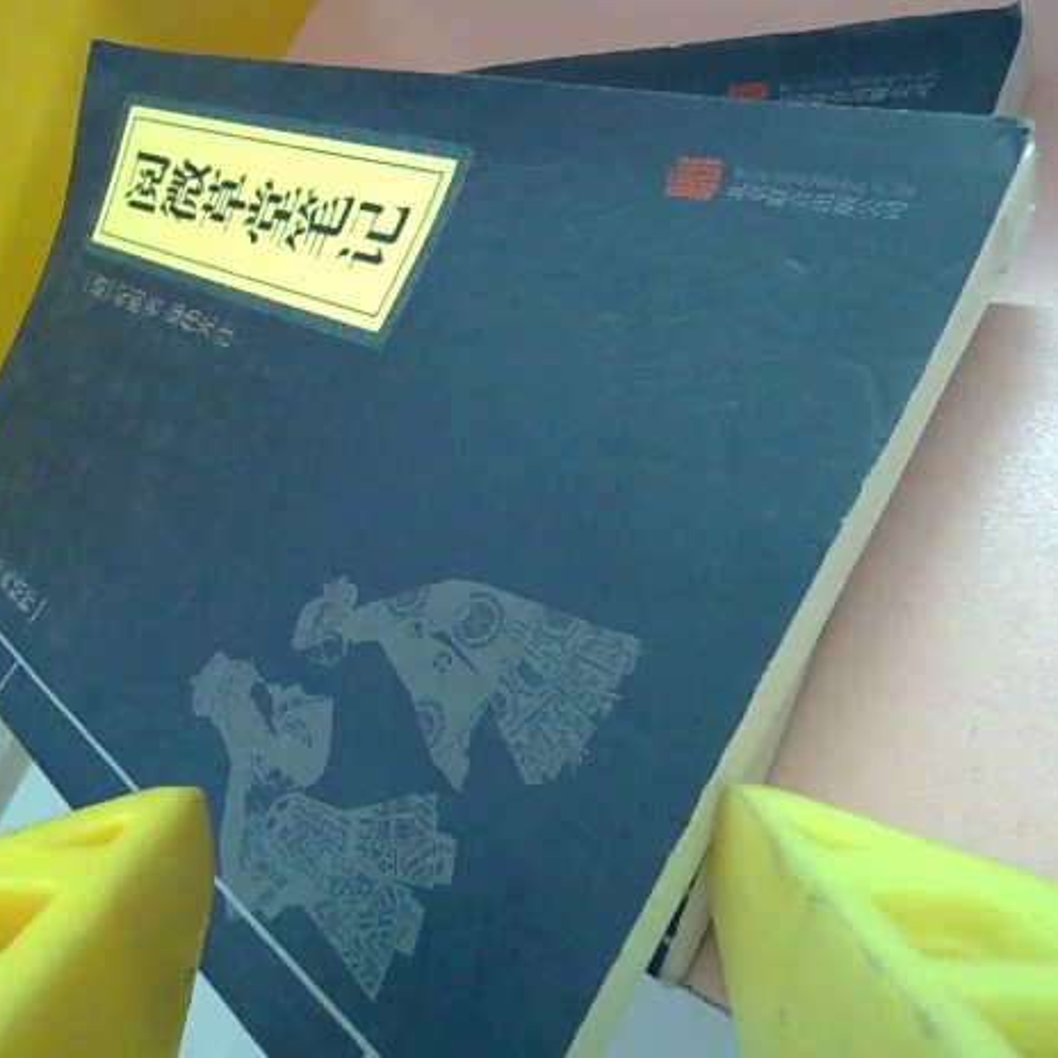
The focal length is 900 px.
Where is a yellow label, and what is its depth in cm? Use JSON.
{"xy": [288, 213], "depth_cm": 15.7}
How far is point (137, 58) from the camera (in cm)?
19.1
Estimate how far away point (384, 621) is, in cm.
12.3
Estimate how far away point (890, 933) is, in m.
0.063
